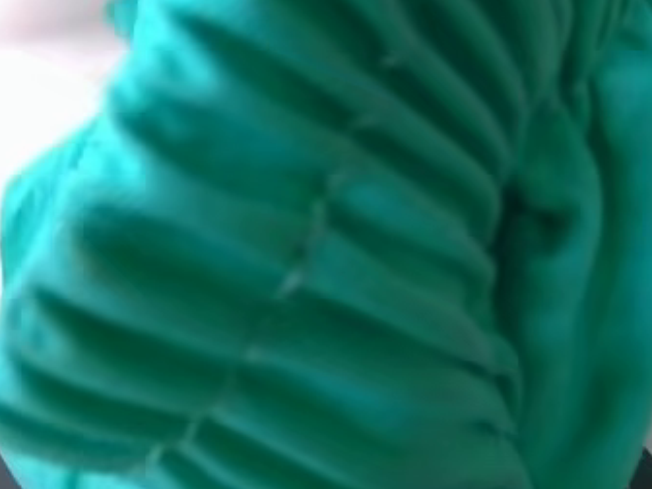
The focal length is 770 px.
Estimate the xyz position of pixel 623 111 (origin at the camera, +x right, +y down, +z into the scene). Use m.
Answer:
(0.026, -0.012, 0.066)

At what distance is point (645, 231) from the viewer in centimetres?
6.5

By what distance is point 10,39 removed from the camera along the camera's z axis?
0.344 m

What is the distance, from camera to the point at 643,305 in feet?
0.213

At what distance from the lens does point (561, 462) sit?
0.063 metres

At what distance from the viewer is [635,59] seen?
0.066 meters

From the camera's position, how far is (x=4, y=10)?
1.141ft

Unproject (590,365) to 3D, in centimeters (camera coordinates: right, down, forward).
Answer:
(2.3, 1.0, 6.4)

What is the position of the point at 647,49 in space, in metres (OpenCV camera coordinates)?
(0.028, -0.017, 0.066)

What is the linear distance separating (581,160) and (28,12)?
327 millimetres

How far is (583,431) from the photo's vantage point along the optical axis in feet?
0.208

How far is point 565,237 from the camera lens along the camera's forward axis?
0.064 metres

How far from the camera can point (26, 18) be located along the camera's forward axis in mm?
341
